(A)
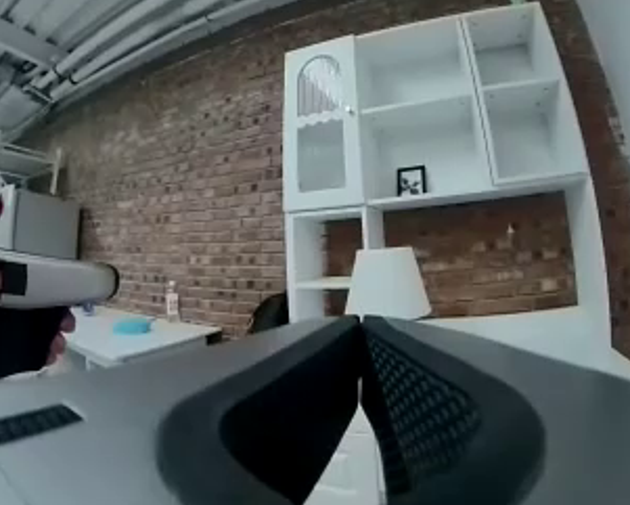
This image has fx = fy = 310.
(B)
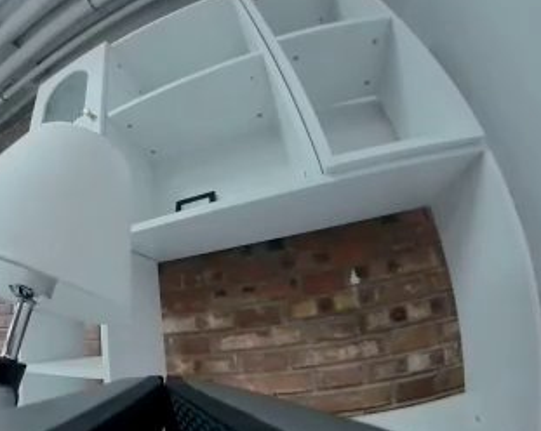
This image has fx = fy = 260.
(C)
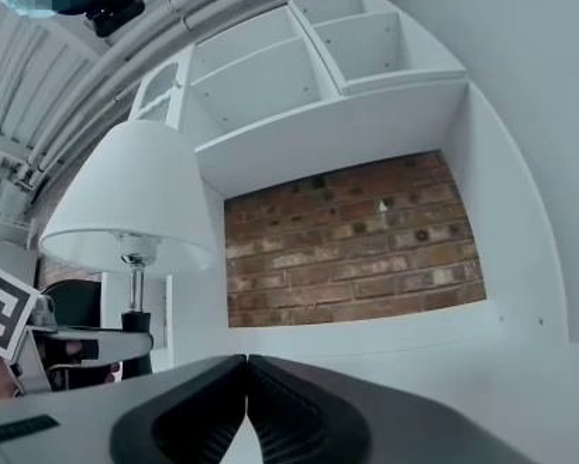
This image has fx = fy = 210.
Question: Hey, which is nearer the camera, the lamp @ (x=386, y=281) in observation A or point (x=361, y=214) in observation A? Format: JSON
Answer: {"result": "lamp @ (x=386, y=281) in observation A"}

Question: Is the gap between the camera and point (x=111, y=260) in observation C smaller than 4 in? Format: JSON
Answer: {"result": false}

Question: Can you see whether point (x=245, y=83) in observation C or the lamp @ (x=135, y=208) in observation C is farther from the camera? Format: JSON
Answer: {"result": "point (x=245, y=83) in observation C"}

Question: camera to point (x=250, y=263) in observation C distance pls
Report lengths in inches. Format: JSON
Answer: {"result_in": 26.8}

